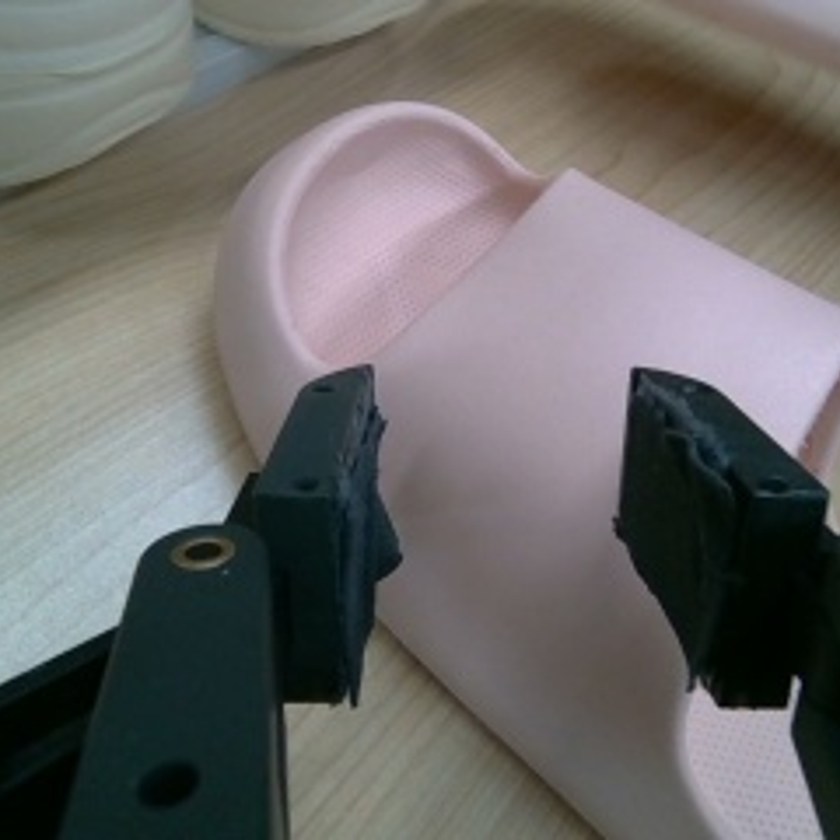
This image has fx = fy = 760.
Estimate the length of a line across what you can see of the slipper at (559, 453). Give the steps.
True size ≈ 10.7 cm
Opposite edges: (444, 680), (675, 228)
Apparent size = √((675 − 444)² + (680 − 228)²) = 508 px
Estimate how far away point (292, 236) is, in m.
0.169
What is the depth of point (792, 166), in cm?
30.9
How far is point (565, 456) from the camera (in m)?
0.134
